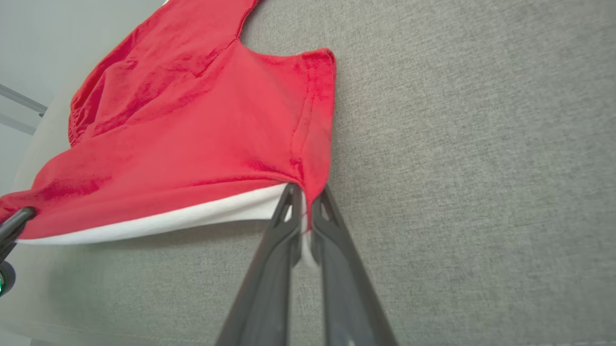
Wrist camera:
1. Does this frame include the garment? (Y/N)
Y
2. I want to know how far the point at (139, 313) is from the point at (219, 30). Measure in cm. Tell me briefly.
Best guess: 24.9 cm.
3. depth from camera for the point at (431, 62)
Measure in cm. Tell me briefly.
The depth is 15.1 cm.
